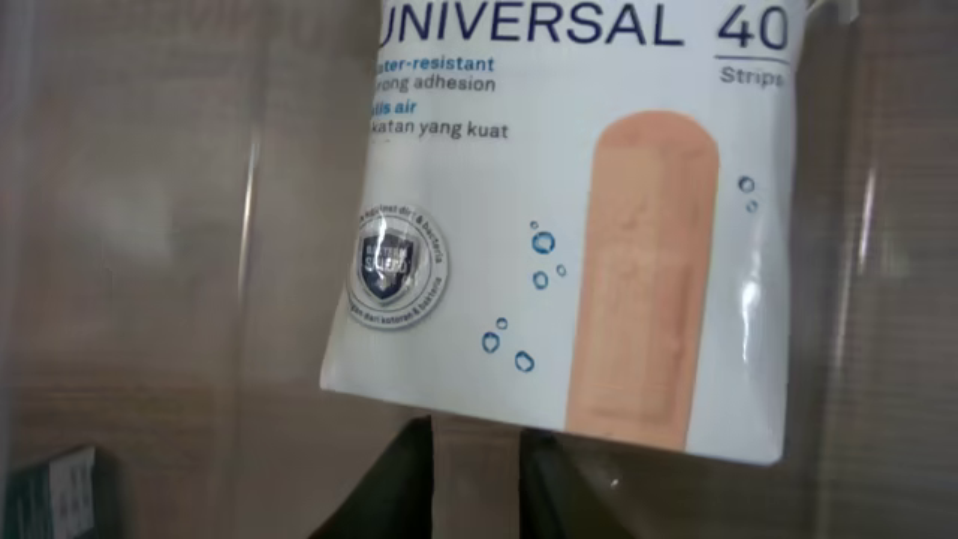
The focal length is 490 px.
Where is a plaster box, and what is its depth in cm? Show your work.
Pixel: (569, 225)
Opposite edges: (363, 202), (788, 232)
Apparent size = sqrt((788 - 363)**2 + (232 - 202)**2) = 426 px
Real size ~ 7.1 cm
Distance = focal length * real size / apparent size = 490 * 7.1 / 426 = 8.2 cm
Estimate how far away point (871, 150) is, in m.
0.12
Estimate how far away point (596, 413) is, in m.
0.08
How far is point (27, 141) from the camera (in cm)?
15.6
